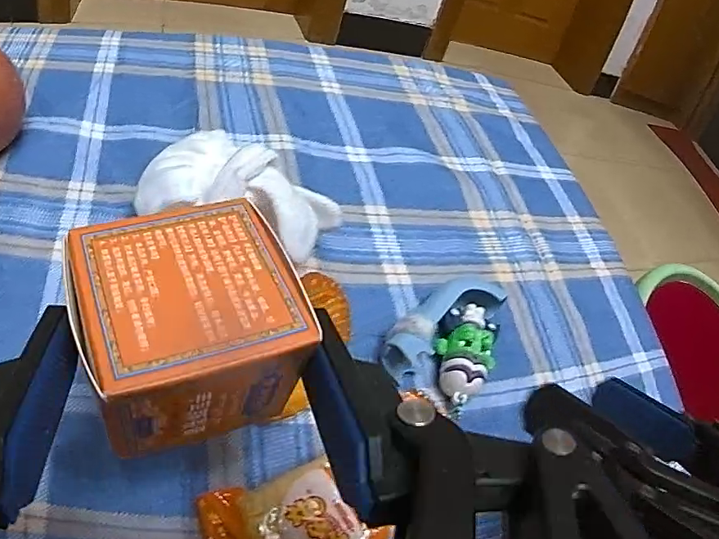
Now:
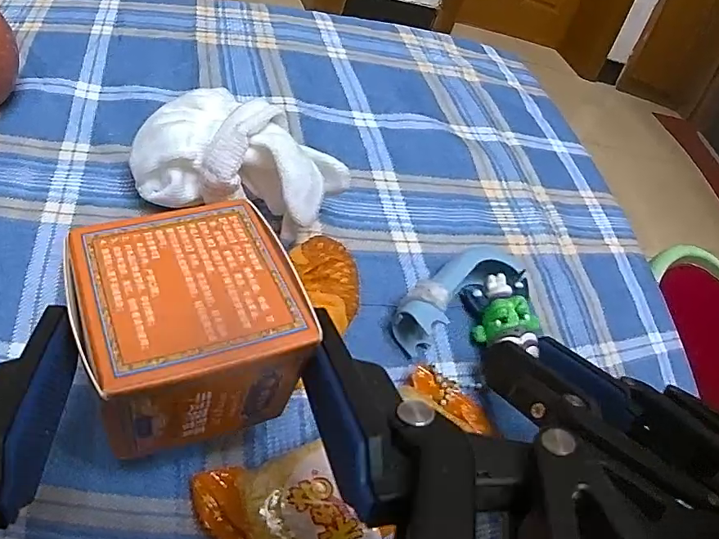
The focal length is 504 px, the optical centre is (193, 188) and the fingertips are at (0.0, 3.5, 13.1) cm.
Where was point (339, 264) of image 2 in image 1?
[331, 300]
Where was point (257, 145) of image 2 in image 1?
[254, 188]
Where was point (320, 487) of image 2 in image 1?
[314, 505]
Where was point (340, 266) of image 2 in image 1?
[332, 302]
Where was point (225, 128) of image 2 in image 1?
[224, 173]
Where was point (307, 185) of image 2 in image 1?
[302, 225]
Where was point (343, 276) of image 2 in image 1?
[336, 311]
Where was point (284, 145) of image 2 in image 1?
[279, 188]
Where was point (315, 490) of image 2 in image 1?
[309, 507]
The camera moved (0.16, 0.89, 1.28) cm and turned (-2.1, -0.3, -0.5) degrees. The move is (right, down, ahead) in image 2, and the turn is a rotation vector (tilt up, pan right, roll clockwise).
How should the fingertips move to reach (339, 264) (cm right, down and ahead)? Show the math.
Same point in image 1: (331, 300)
Lens distortion: too large to triangulate
Depth by eye ≈ 16.6 cm
Right of the camera ≈ 5.0 cm
Down from the camera ≈ 2.6 cm
Offset = (right, down, depth) - fingertips = (5.0, 2.6, 16.6) - (0.0, 3.5, 13.1) = (5.0, -0.9, 3.5) cm
If I closed now, would that point be between the fingertips? no
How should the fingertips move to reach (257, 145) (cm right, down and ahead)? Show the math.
Same point in image 1: (254, 188)
Lens distortion: small
With the camera's turn undone = (254, 188) rotated by (2.1, 0.3, 0.5) degrees = (257, 170)
Parallax in y = 170 - 145 = 25 px
Pixels from centre = 170 - 188 = -18 px
Depth = (focal length · move down - pixels from centre · move ahead) / parallax = (504 · 0.89 - (-18) · 1.28) / 25 = (448.56 - (-23.04)) / 25 = 471.6 / 25 = 18.9 cm
Right of the camera = (x - centre x) · depth / focal length = (257 - 193) · 18.9 / 504 = 2.4 cm
Down from the camera = (y - centre y) · depth / focal length = (145 - 188) · 18.9 / 504 = -1.6 cm
Offset = (right, down, depth) - fingertips = (2.4, -1.6, 18.9) - (0.0, 3.5, 13.1) = (2.4, -5.1, 5.8) cm
If I closed now, would that point be between the fingertips? no
